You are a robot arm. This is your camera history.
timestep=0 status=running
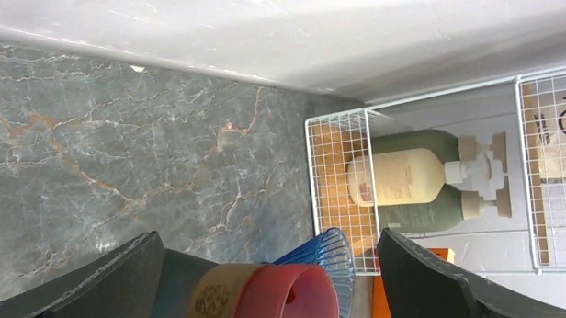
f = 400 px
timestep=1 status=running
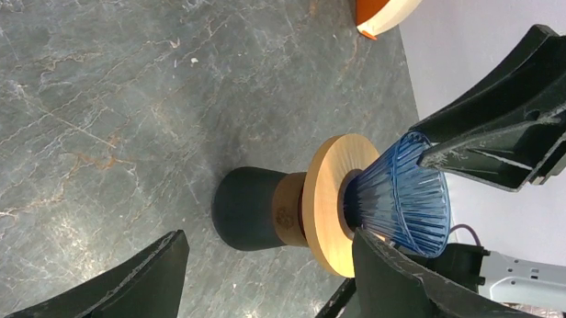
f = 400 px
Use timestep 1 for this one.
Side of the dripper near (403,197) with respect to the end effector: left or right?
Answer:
right
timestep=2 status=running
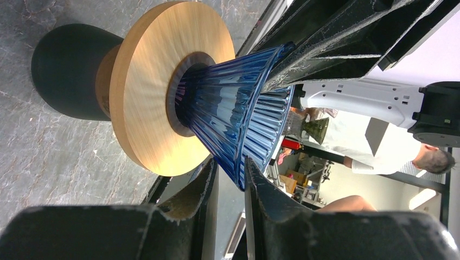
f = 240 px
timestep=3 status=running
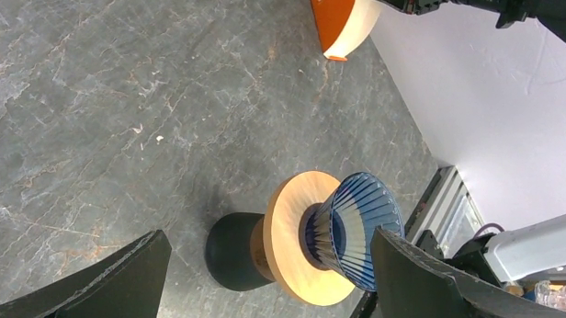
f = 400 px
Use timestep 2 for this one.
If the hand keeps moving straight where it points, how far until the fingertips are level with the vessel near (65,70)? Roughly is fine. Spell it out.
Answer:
three inches
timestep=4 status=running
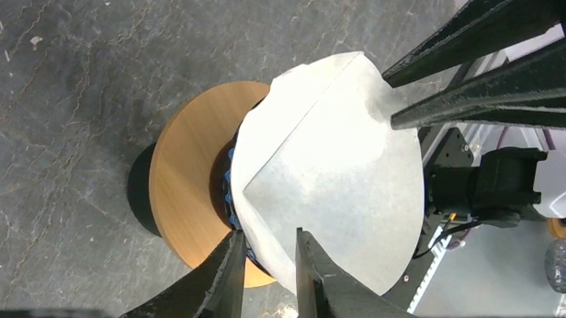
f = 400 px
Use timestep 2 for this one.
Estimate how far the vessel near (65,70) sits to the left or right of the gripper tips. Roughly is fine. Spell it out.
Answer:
left five inches
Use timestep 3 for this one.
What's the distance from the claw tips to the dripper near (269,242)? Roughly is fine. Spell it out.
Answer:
seven inches
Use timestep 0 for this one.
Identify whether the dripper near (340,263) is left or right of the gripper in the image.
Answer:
right
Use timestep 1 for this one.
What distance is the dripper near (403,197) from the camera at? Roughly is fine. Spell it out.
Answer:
eleven inches
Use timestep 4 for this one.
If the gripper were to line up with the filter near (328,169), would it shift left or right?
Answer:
right
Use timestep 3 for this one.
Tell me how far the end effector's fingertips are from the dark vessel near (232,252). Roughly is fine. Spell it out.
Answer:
eleven inches
